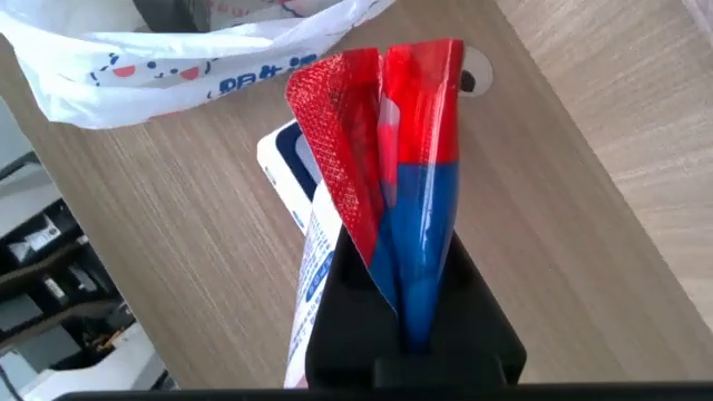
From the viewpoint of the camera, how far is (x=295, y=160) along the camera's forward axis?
0.939 feet

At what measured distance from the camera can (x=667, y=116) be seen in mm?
315

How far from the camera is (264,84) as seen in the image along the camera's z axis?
348 mm

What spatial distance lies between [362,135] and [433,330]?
1.52 inches

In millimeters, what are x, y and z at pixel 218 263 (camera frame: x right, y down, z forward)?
(-120, 57, 319)

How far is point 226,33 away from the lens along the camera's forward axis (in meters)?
0.24

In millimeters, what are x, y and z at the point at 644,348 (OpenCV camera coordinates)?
(305, 158, 383)

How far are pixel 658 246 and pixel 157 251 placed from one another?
0.51m

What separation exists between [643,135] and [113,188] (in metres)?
0.48

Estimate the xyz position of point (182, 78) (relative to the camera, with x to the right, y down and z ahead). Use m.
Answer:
(-0.130, -0.090, 0.272)

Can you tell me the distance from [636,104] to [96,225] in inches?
19.26

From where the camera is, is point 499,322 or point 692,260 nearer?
point 499,322

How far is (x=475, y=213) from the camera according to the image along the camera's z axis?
1.215 feet

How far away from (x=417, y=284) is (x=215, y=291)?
0.947 feet

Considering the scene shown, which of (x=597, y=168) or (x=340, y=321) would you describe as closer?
(x=340, y=321)

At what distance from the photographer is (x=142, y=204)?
12.36 inches

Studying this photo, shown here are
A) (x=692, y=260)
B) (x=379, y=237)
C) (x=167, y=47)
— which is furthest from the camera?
(x=692, y=260)

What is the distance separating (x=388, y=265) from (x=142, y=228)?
1.012ft

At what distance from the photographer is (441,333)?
0.07m

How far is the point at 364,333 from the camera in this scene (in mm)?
67

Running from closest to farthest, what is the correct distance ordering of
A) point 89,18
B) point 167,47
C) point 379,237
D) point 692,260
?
point 379,237 < point 167,47 < point 89,18 < point 692,260

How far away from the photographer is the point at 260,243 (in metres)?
0.33

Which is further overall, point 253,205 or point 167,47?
point 253,205
